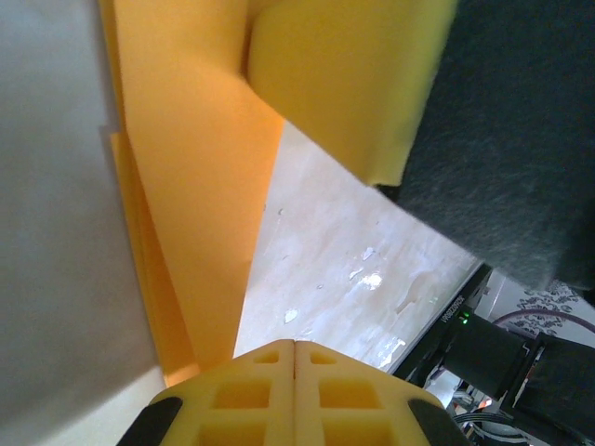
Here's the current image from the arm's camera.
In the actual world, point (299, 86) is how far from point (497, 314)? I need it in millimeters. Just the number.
716
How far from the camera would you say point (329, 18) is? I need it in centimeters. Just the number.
5.5
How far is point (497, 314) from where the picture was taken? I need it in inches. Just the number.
25.6
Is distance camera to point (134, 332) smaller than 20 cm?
yes
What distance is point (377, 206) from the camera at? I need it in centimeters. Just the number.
14.6
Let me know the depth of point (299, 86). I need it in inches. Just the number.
2.5
